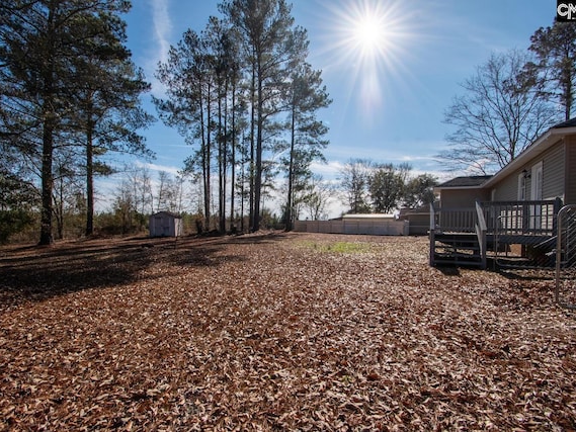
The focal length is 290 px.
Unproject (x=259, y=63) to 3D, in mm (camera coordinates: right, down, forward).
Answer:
(-1702, -8985, 16809)

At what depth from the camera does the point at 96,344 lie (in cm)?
305

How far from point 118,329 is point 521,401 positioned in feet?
13.1

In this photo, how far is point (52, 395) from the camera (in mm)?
2200

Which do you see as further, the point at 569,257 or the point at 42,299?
the point at 569,257

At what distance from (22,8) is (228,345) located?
8855 millimetres

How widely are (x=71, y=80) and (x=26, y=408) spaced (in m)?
8.13

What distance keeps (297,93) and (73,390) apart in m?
18.5

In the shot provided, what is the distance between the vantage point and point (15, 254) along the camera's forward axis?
9703mm

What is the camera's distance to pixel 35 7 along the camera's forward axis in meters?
6.58

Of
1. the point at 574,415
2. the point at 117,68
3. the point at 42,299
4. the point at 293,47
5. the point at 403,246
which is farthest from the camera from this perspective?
the point at 293,47

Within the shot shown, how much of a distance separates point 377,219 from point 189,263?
76.1 feet

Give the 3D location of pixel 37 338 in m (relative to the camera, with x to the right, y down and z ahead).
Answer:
(-2.89, 1.41, 3.17)

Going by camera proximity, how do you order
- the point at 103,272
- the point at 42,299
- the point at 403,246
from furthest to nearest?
the point at 403,246 → the point at 103,272 → the point at 42,299

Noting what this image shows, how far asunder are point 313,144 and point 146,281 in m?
17.6

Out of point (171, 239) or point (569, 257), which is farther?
point (171, 239)

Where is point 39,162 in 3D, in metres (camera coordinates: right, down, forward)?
(-6.68, -1.45, 7.41)

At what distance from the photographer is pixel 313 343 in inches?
122

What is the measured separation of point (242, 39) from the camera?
648 inches

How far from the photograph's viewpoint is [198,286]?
5398mm

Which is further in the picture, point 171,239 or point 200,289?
point 171,239

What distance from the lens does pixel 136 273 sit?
6576 mm

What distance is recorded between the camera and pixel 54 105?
23.9 ft
